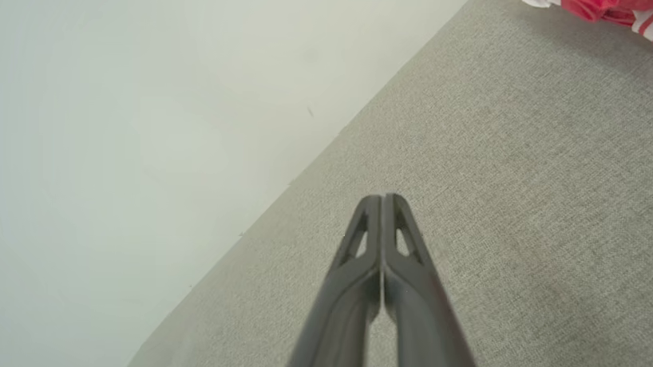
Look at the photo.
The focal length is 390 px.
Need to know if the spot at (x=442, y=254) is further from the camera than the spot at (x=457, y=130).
no

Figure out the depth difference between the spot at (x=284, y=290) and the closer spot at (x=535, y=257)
approx. 7.3 inches

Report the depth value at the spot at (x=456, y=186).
approx. 10.1 inches

